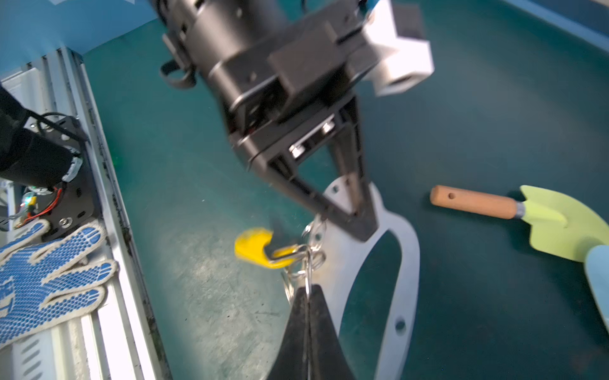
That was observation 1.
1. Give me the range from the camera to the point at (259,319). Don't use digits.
Twenty-three centimetres.
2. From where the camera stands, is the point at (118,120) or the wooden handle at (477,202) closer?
The wooden handle at (477,202).
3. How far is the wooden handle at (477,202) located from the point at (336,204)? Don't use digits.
Twenty-one centimetres.
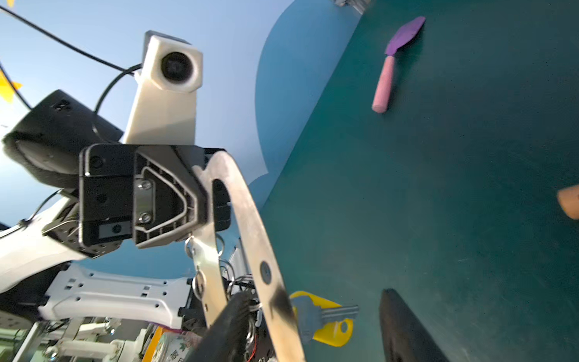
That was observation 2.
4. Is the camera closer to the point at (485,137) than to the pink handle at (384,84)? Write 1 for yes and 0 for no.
1
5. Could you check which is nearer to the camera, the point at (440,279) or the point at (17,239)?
The point at (440,279).
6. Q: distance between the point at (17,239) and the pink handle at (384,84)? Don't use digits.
Fifty-two centimetres.
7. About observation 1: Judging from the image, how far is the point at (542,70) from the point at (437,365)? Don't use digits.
Forty-two centimetres.
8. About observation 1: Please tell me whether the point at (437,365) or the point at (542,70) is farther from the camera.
The point at (542,70).
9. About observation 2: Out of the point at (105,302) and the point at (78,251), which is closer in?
The point at (78,251).
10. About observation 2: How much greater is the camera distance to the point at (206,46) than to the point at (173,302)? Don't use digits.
Twenty centimetres.
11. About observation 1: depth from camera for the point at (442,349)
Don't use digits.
Twenty-one centimetres.
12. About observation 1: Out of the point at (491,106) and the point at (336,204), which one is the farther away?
The point at (491,106).
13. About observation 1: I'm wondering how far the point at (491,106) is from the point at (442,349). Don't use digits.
Thirty centimetres.
